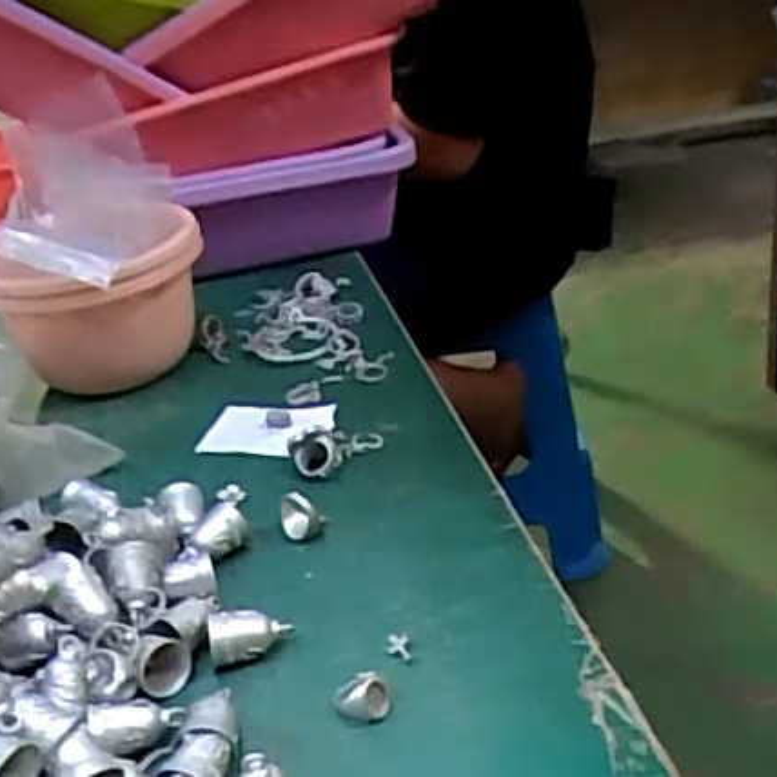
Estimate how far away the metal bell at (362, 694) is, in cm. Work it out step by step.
Edge pixels: (333, 699), (391, 699)
Physical size ≈ 2.5 cm
Apparent size = 391 − 333 = 58 px
Focal length ≈ 1010 px
Depth = focal length × physical size ÷ apparent size = 1010 × 2.5 ÷ 58 = 43.5 cm
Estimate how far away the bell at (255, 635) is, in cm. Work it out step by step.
Edge pixels: (206, 633), (292, 629)
Physical size ≈ 4.0 cm
Apparent size = √((292 − 206)² + (633 − 629)²) = 86 px
Depth = focal length × physical size ÷ apparent size = 1010 × 4.0 ÷ 86 = 47.0 cm
